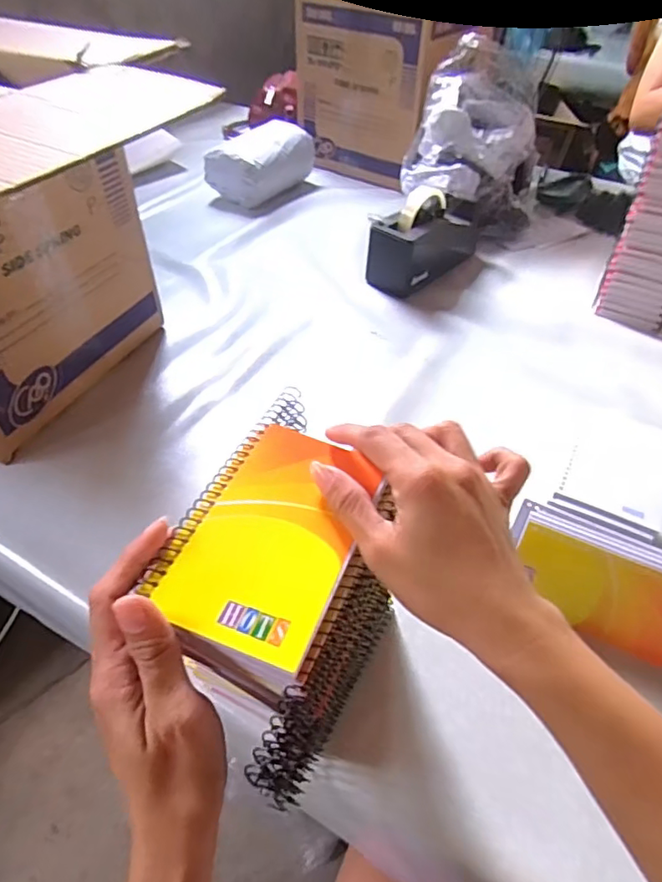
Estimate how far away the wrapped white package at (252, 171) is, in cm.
103.7
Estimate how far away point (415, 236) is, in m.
0.793
